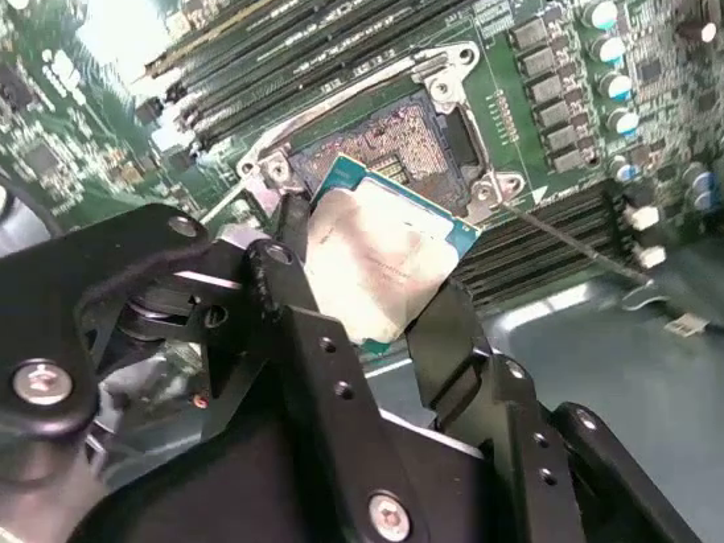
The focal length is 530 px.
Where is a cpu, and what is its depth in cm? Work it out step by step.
Pixel: (378, 258)
Opposite edges: (308, 222), (433, 295)
Apparent span = √((433 − 308)² + (295 − 222)²) = 145 px
Actual span ≈ 4.3 cm
Depth = focal length × actual span / apparent span = 530 × 4.3 / 145 = 15.7 cm
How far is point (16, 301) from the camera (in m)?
0.071
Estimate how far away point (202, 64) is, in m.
0.192
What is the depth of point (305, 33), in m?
0.186
